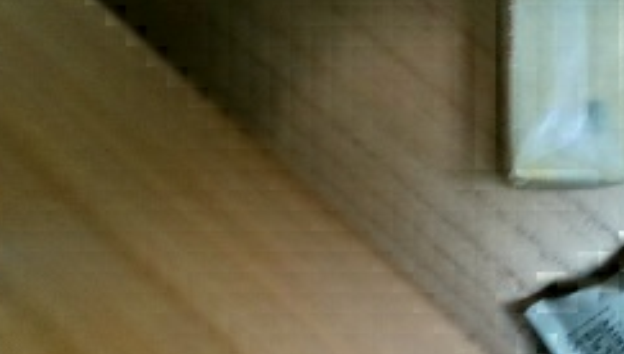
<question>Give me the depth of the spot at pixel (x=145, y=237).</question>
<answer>0.143 metres</answer>
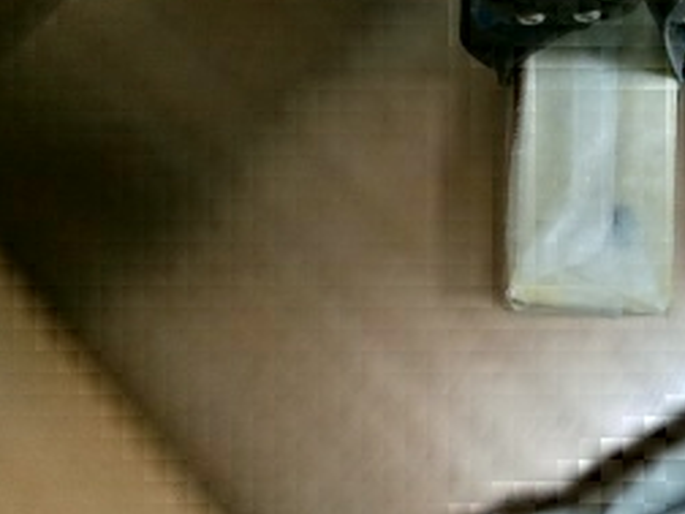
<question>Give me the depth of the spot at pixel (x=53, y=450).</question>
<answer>0.100 metres</answer>
